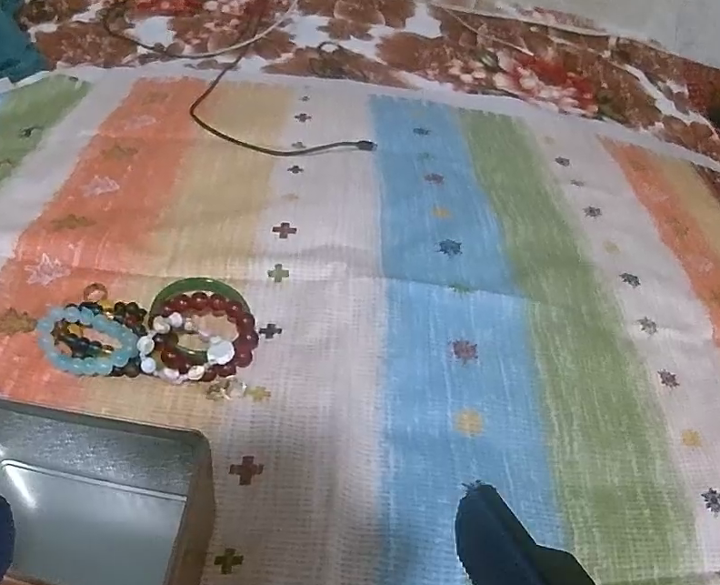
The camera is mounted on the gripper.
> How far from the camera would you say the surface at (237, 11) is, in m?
0.894 m.
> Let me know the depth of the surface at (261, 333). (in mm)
387 mm.
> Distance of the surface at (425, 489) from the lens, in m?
0.309 m.
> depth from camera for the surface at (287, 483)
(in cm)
30.0 cm.
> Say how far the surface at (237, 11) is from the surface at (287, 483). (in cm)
86.8 cm.
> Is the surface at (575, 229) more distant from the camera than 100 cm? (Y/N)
N.
